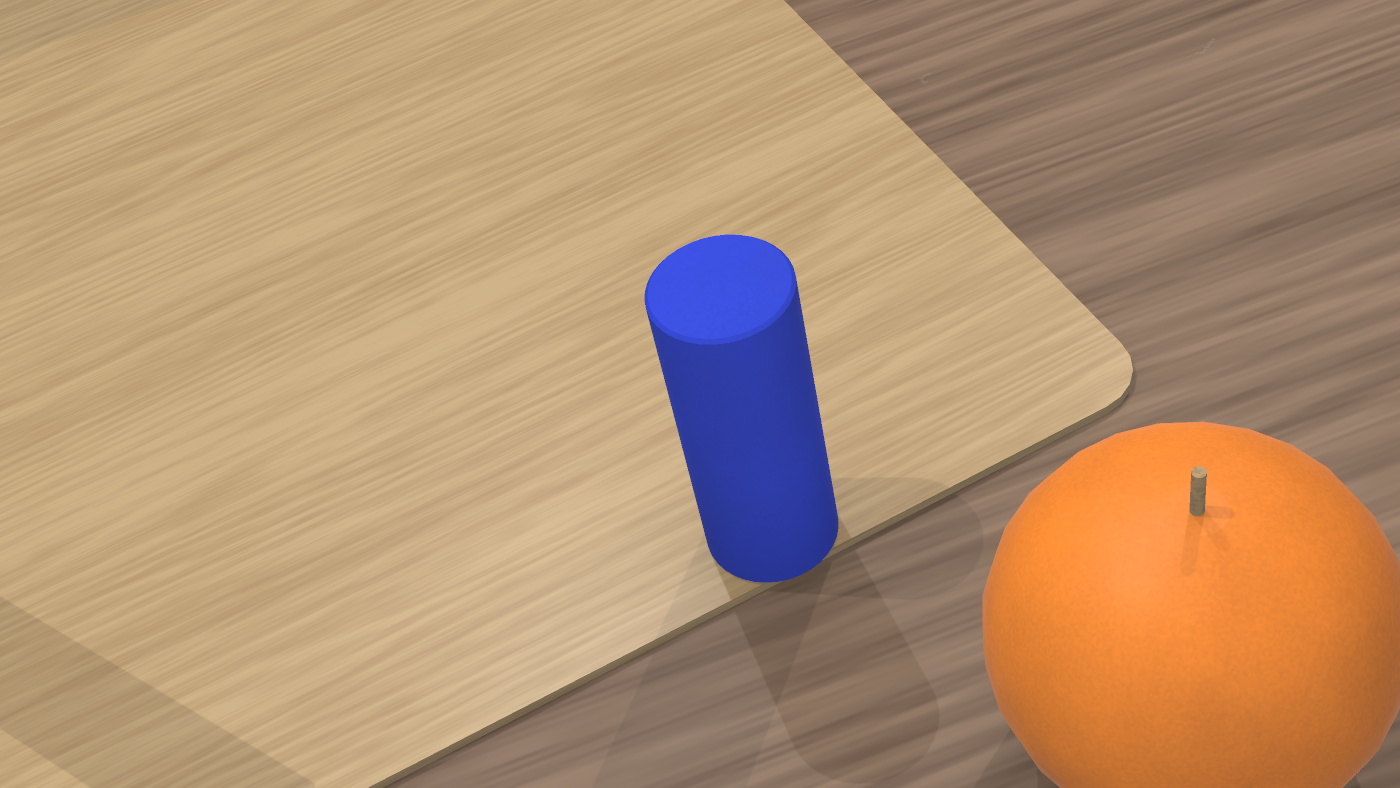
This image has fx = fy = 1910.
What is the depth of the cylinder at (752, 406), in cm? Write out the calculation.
Real size ≈ 2.8 cm
Endpoints: (677, 426), (815, 391)
Size in pixels = √((815 - 677)² + (426 - 391)²) = 142 px
Depth = focal length · real size / size in pixels = 1910 · 2.8 / 142 = 37.7 cm
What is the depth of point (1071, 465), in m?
0.342
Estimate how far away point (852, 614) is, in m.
0.399
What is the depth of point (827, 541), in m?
0.405
